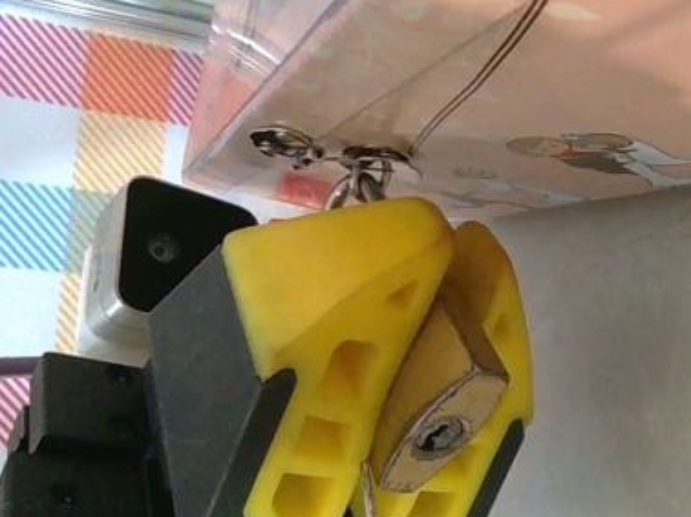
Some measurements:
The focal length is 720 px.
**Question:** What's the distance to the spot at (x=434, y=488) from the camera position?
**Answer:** 131 millimeters

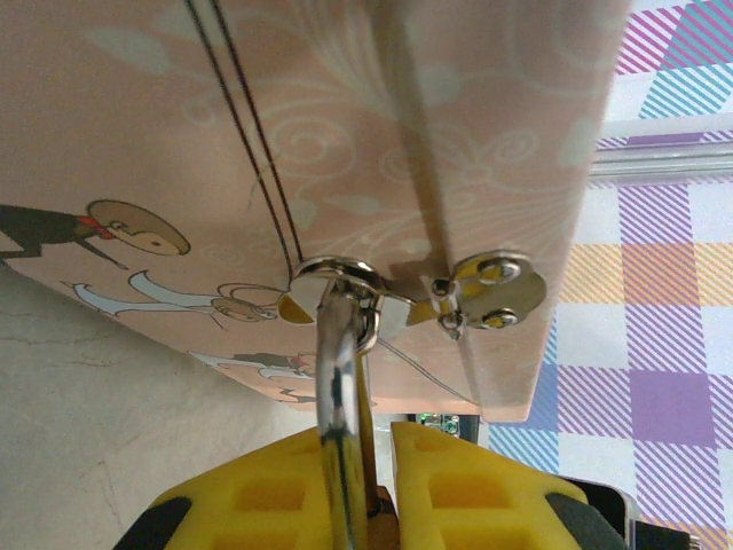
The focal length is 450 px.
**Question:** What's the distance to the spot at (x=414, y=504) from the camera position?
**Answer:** 61 millimeters

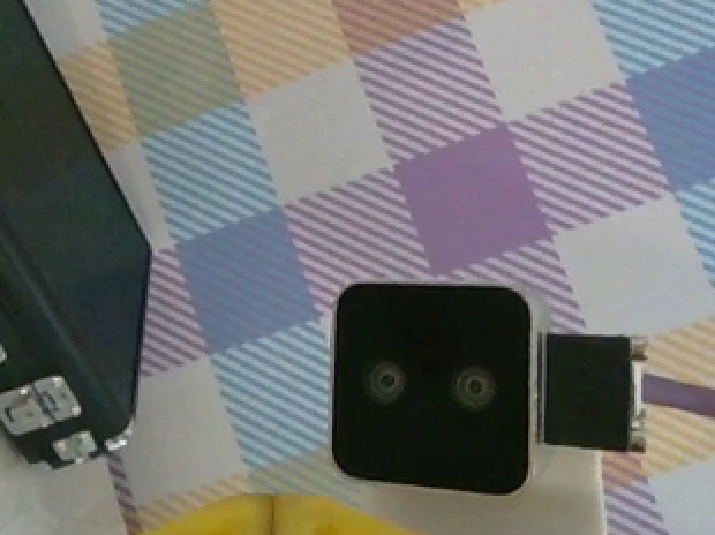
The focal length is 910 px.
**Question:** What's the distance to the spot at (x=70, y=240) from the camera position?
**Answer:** 489 millimeters

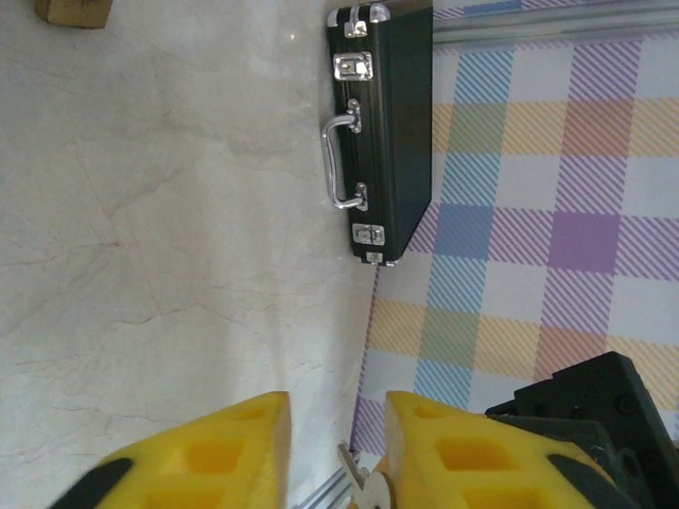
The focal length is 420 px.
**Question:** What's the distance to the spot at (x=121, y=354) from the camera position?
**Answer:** 245 millimeters

